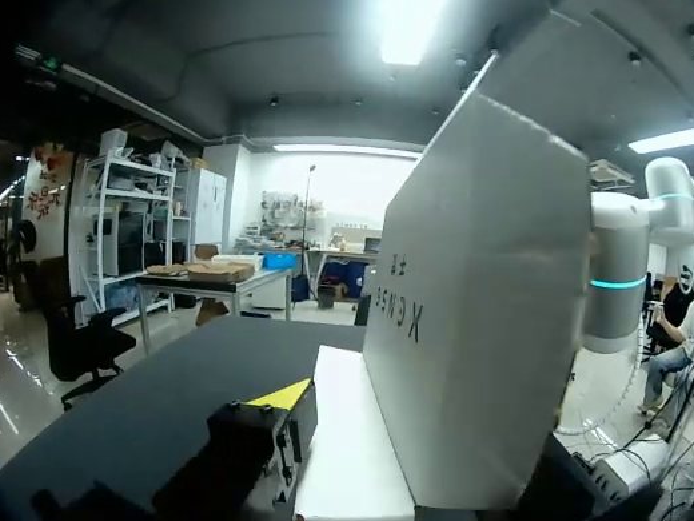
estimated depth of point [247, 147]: 14.5ft
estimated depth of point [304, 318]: 10.7ft
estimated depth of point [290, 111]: 13.6ft
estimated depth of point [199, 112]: 10.2ft
